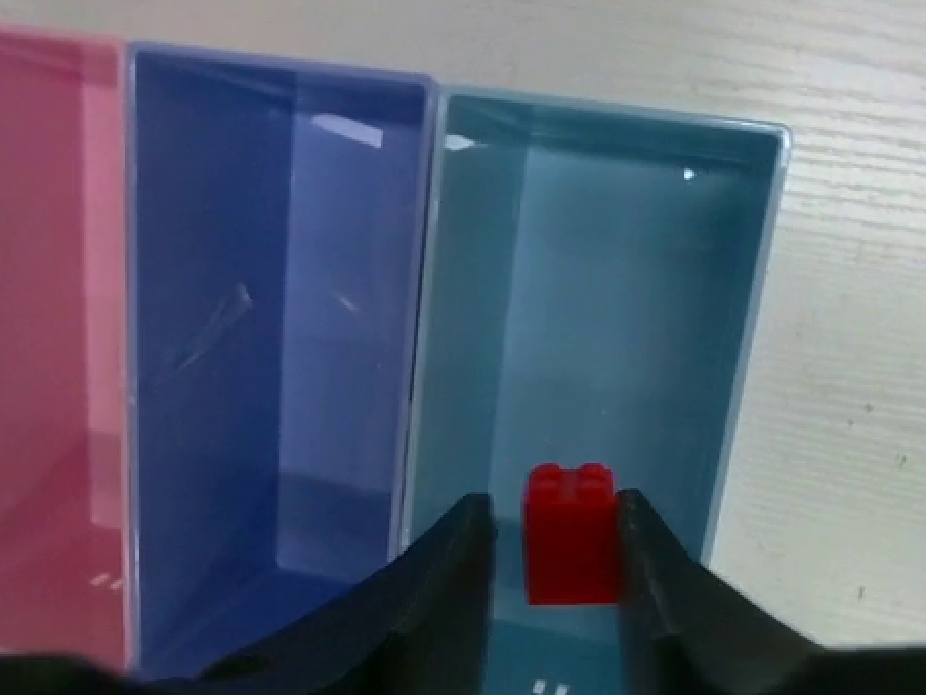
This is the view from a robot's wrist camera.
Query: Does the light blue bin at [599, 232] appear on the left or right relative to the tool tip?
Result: right
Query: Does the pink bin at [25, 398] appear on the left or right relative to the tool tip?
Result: left
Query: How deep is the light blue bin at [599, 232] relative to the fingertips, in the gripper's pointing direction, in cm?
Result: 11.0 cm
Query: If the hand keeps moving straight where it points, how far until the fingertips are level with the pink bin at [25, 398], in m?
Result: 0.085 m
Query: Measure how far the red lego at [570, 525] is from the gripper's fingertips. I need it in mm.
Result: 10 mm
